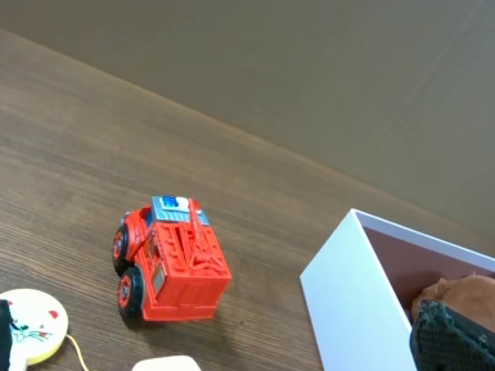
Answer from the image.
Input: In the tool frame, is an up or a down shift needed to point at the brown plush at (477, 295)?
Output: down
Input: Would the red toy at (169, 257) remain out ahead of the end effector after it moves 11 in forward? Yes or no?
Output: no
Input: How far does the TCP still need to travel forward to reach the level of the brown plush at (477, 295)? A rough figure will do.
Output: 20 cm
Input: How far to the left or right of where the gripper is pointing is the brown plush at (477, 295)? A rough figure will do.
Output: right 23 cm
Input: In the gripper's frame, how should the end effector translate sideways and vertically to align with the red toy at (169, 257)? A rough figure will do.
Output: left 3 cm, then down 9 cm
